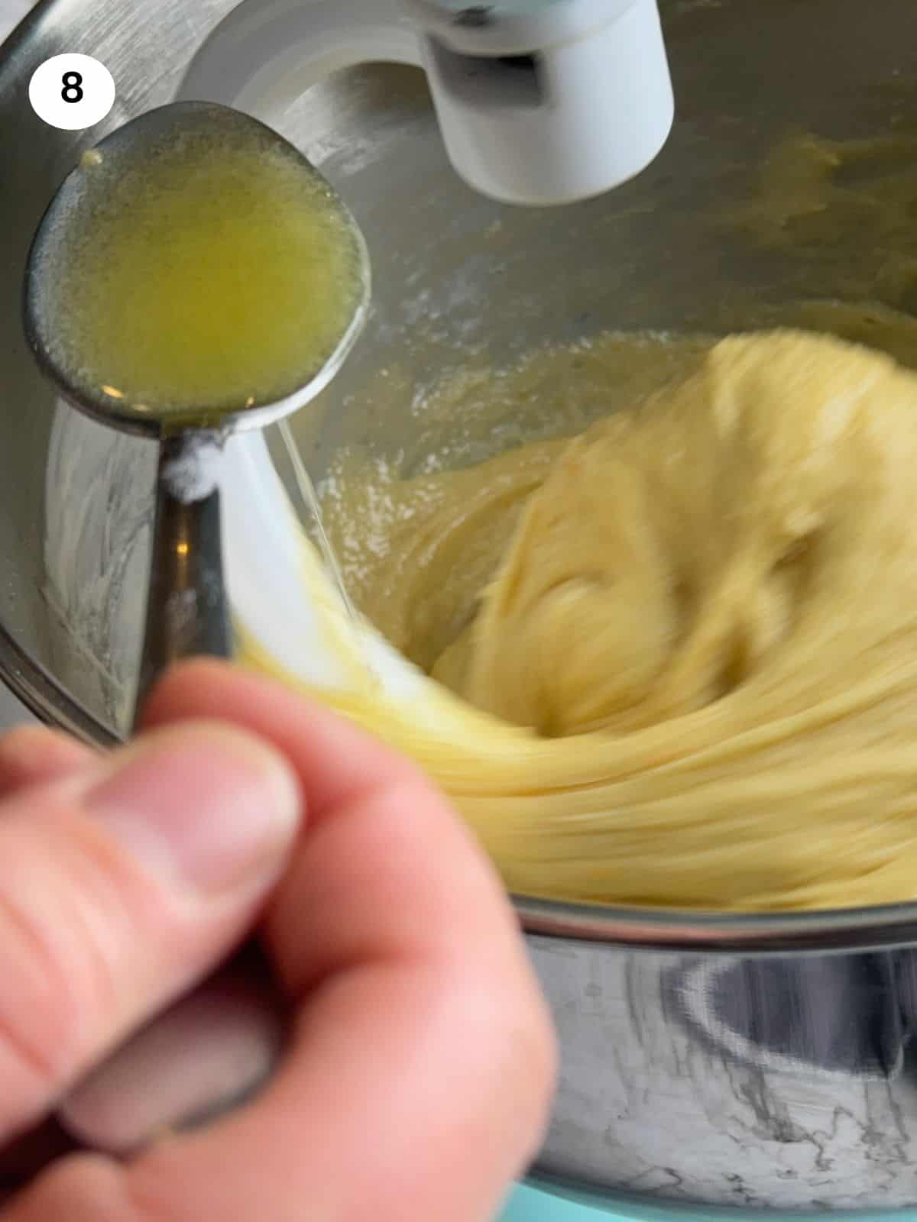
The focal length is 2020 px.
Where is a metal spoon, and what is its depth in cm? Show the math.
Pixel: (171, 425)
Edges: (157, 113), (191, 651)
Apparent size = √((191 - 157)² + (651 - 113)²) = 539 px
True size ≈ 6.3 cm
Depth = focal length × true size / apparent size = 2020 × 6.3 / 539 = 23.6 cm
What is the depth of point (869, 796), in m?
0.25
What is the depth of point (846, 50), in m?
0.33
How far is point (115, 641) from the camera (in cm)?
26.2
